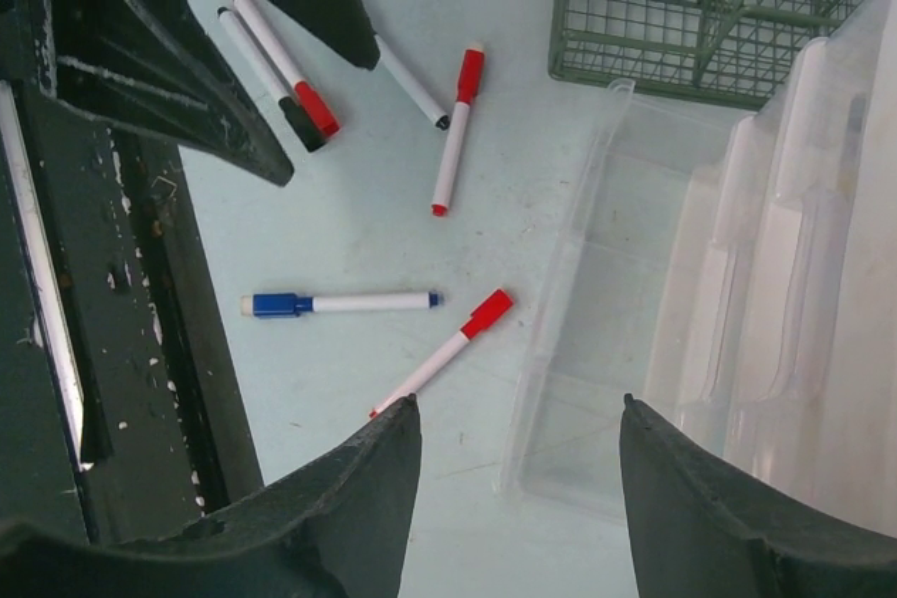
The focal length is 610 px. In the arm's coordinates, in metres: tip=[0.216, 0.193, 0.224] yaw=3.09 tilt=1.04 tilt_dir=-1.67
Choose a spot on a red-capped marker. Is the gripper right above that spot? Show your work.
Red-capped marker: at (473, 60)
Spot straight below the gripper: (489, 421)
Gap right in the image ≈ -0.013 m
Gap up in the image ≈ 0.218 m
Image right, in the arm's axes = (cos(yaw), sin(yaw)) = (cos(3.09), sin(3.09)) = (-0.999, 0.052)
Image up, in the arm's axes = (-sin(yaw), cos(yaw)) = (-0.052, -0.999)
Move = gap right · image right + gap up · image up = -0.013 · (-0.999, 0.052) + 0.218 · (-0.052, -0.999) = (0.002, -0.218) m
Goal = tip + move = (0.216, 0.193) + (0.002, -0.218) = (0.218, -0.025) m
Length of the move = √(0.002² + (-0.218)²) = 0.218 m
Lined up (within 0.02 m)? 0.218 ≥ 0.02, so no
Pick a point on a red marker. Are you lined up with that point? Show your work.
Red marker: at (314, 105)
Spot straight below the gripper: (489, 421)
Gap right in the image ≈ -0.107 m
Gap up in the image ≈ 0.185 m
Image right, in the arm's axes = (cos(yaw), sin(yaw)) = (cos(3.09), sin(3.09)) = (-0.999, 0.052)
Image up, in the arm's axes = (-sin(yaw), cos(yaw)) = (-0.052, -0.999)
Move = gap right · image right + gap up · image up = -0.107 · (-0.999, 0.052) + 0.185 · (-0.052, -0.999) = (0.097, -0.190) m
Goal = tip + move = (0.216, 0.193) + (0.097, -0.190) = (0.313, 0.003) m
Length of the move = √(0.097² + (-0.190)²) = 0.213 m
Lined up (within 0.02 m)? 0.213 ≥ 0.02, so no
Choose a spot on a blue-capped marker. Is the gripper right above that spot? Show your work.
Blue-capped marker: at (263, 306)
Spot straight below the gripper: (489, 421)
Gap right in the image ≈ -0.129 m
Gap up in the image ≈ 0.064 m
Image right, in the arm's axes = (cos(yaw), sin(yaw)) = (cos(3.09), sin(3.09)) = (-0.999, 0.052)
Image up, in the arm's axes = (-sin(yaw), cos(yaw)) = (-0.052, -0.999)
Move = gap right · image right + gap up · image up = -0.129 · (-0.999, 0.052) + 0.064 · (-0.052, -0.999) = (0.126, -0.071) m
Goal = tip + move = (0.216, 0.193) + (0.126, -0.071) = (0.342, 0.122) m
Length of the move = √(0.126² + (-0.071)²) = 0.145 m
Lined up (within 0.02 m)? 0.145 ≥ 0.02, so no
